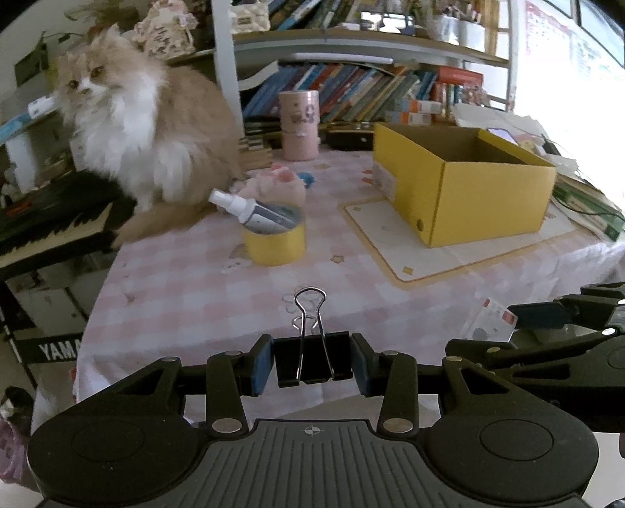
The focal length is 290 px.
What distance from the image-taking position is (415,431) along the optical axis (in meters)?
0.056

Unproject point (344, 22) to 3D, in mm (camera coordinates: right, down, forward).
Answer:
(82, -691, 601)

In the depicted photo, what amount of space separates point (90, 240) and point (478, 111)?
40.46 inches

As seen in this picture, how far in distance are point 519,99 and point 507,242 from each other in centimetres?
130.1

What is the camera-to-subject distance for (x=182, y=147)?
38.4cm

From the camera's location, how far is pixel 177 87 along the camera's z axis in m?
0.360

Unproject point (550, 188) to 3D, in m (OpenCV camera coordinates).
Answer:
(0.361, -0.125, 0.330)

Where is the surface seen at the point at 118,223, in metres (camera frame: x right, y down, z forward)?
(-0.358, -0.085, 0.442)

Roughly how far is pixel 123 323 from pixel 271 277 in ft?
0.601

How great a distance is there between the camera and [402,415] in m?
0.063

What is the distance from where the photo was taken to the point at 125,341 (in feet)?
0.846

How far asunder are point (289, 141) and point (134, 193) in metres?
0.348

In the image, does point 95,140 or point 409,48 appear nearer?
point 95,140

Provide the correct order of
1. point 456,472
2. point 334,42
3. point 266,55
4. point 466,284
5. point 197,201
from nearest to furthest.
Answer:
point 456,472
point 466,284
point 197,201
point 334,42
point 266,55

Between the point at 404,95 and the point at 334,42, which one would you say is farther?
the point at 404,95

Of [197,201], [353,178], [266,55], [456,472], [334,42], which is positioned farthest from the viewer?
[266,55]

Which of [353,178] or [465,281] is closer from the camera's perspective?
[465,281]

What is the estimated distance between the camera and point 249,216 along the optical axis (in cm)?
32.5

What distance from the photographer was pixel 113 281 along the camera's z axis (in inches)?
13.17

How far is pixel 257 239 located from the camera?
0.327 metres

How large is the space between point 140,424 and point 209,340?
0.717 feet

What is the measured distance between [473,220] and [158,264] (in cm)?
42.2

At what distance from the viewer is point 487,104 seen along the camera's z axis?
790mm
